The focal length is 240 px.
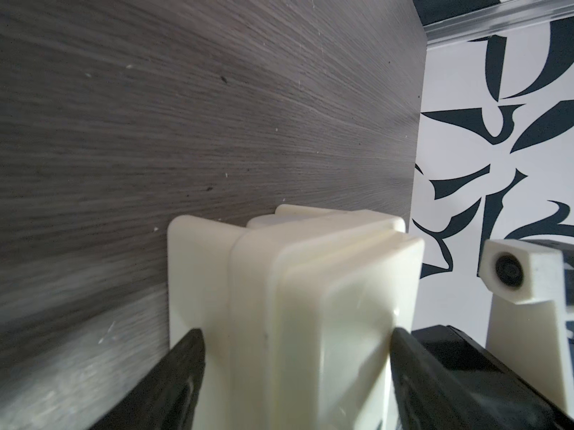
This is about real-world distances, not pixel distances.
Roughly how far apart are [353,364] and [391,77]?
0.352m

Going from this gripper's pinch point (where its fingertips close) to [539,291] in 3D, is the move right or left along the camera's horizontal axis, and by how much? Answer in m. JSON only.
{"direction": "right", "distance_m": 0.137}

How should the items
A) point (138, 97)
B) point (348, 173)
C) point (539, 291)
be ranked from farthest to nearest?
point (348, 173) → point (539, 291) → point (138, 97)

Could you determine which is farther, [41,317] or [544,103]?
[544,103]

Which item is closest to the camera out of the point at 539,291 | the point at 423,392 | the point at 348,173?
the point at 423,392

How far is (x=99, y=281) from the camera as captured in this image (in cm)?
9.3

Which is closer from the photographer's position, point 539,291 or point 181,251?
point 181,251

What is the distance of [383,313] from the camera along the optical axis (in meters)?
0.091

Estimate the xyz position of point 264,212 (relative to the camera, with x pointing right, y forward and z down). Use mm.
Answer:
(-14, 159, -2)

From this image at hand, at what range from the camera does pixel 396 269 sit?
94 mm

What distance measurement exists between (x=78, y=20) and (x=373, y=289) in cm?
12.9

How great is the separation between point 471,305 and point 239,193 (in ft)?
2.058

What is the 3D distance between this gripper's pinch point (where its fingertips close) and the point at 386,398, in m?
0.048

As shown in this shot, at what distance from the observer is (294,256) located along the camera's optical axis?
7.6 cm

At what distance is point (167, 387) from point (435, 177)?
2.069 ft

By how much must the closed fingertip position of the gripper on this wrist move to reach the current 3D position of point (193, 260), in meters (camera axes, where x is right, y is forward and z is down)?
(-0.039, 0.001, -0.031)

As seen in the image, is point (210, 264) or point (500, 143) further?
point (500, 143)

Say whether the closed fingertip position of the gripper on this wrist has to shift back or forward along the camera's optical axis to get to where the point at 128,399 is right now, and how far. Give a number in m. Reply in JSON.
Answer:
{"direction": "back", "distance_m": 0.033}

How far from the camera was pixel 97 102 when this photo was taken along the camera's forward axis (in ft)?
0.276

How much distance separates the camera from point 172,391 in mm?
73

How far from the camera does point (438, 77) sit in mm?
533

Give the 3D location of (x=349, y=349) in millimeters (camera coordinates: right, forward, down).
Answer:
(21, 79, 41)

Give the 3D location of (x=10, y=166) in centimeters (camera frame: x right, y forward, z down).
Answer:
(-8.1, 7.1, -1.3)

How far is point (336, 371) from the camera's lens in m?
0.076

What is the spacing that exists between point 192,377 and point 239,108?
0.117 m

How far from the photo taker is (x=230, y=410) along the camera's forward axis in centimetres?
8.9

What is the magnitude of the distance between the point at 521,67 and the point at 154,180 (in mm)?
681
